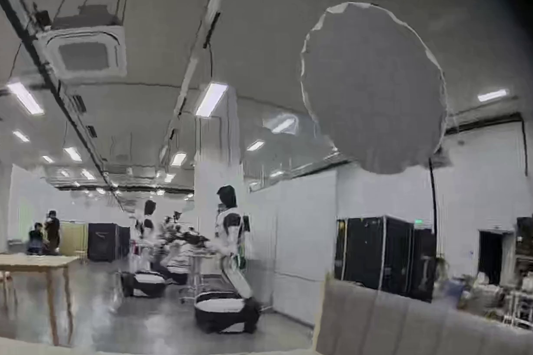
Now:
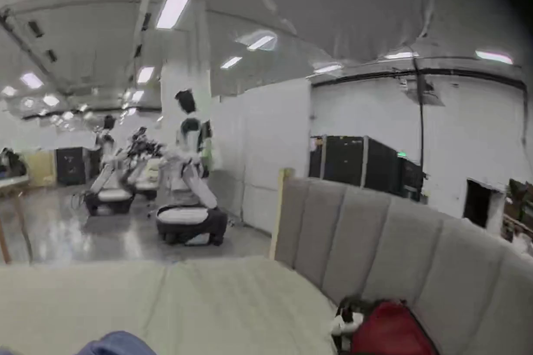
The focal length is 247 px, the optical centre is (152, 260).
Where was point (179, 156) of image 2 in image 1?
[220, 249]
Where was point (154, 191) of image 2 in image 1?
[186, 275]
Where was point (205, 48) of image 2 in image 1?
[235, 134]
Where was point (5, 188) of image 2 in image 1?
[59, 266]
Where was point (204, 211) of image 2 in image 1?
[240, 301]
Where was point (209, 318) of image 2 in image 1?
out of view
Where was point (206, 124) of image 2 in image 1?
[245, 218]
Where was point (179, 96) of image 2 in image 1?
[221, 191]
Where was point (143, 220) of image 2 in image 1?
[178, 304]
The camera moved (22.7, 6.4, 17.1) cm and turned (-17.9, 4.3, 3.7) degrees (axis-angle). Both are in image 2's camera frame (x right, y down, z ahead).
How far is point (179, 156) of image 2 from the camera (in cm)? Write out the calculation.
In image 1: (220, 249)
Lens distortion: too large to triangulate
Depth by eye ≈ 205.0 cm
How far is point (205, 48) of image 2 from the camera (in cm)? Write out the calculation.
In image 1: (235, 134)
Lens distortion: too large to triangulate
Depth by eye ≈ 427.0 cm
